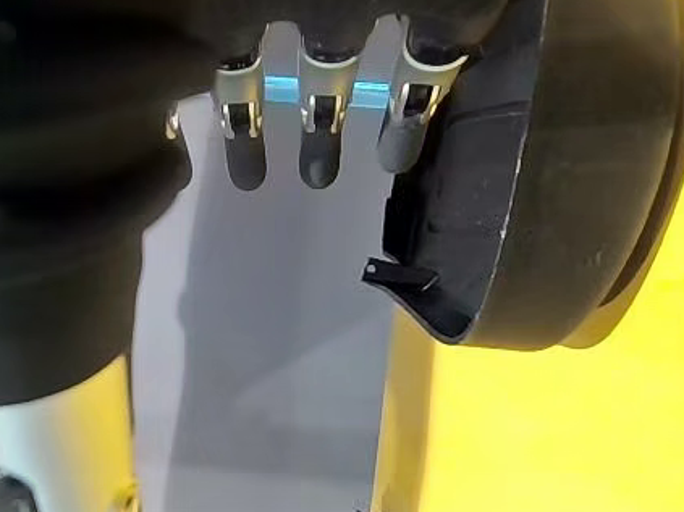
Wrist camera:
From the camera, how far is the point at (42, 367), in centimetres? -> 6.9
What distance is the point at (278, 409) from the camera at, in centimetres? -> 74.4
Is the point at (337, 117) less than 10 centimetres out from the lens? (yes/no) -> No.
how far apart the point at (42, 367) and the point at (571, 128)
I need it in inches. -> 6.4
